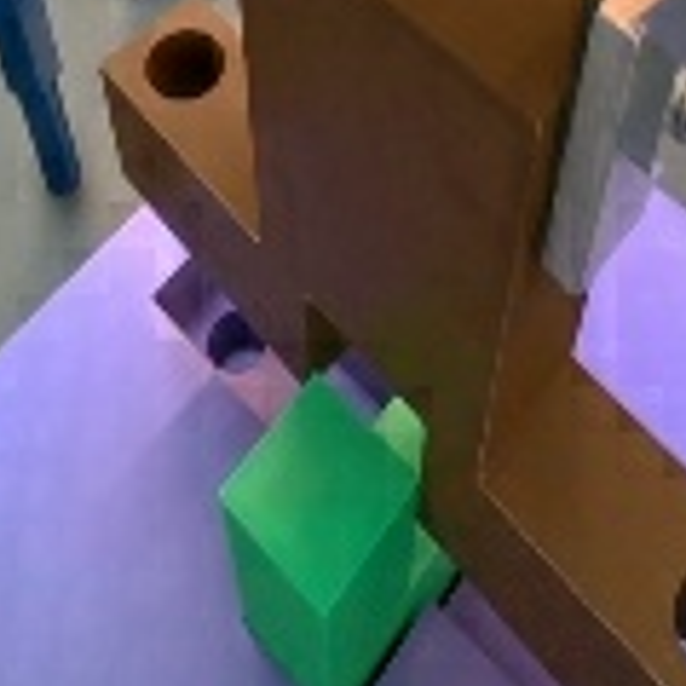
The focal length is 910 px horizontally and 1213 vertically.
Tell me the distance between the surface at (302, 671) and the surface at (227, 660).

2.6cm

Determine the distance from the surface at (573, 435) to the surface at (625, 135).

Roughly 7.6cm.

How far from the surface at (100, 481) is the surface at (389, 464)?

Looks like 9.7cm.

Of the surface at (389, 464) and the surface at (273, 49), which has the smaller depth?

The surface at (273, 49) is nearer the lens.

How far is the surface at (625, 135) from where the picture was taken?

Maybe 11.7cm.

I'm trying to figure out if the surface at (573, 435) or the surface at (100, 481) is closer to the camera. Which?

The surface at (573, 435), I think.

